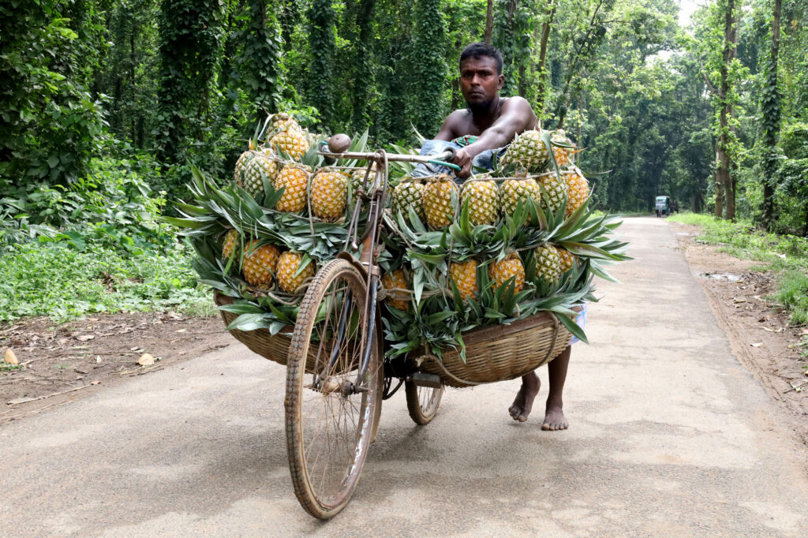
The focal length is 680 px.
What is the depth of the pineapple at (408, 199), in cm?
339.8
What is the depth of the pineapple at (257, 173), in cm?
347.5
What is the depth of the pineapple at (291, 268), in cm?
327.5
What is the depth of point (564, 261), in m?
3.48
